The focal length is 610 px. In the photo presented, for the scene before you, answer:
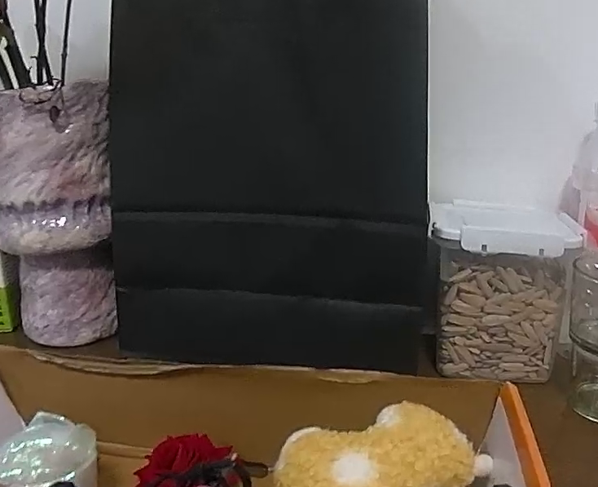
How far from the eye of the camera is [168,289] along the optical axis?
49.2 centimetres

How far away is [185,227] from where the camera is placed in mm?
479

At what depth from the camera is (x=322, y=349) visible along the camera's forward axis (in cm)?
47.1

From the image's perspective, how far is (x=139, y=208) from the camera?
0.484m

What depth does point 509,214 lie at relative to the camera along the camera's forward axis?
0.492 meters

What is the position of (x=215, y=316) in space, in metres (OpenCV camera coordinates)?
(-0.068, 0.058, 0.487)

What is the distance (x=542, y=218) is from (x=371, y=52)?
200 mm

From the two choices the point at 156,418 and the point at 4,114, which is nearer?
the point at 156,418

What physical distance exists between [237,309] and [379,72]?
0.214 metres

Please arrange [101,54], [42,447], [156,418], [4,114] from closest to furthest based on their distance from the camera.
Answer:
1. [42,447]
2. [156,418]
3. [4,114]
4. [101,54]

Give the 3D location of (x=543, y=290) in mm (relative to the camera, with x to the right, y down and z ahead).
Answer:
(185, 31, 433)

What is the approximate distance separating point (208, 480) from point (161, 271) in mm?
274

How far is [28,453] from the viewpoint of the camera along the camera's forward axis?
0.271 meters

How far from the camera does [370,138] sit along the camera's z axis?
42.8 centimetres

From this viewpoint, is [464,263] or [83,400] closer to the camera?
[83,400]

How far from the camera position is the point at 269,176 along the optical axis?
0.457 meters

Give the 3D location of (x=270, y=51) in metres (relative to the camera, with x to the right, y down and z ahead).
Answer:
(-0.020, -0.143, 0.436)

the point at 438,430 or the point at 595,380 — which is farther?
the point at 595,380

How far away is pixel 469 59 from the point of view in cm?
50.9

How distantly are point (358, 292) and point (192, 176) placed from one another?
0.513 ft

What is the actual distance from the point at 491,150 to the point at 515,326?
0.168 meters

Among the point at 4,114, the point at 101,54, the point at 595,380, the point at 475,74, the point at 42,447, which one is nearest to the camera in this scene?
the point at 42,447

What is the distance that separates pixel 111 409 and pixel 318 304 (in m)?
0.181
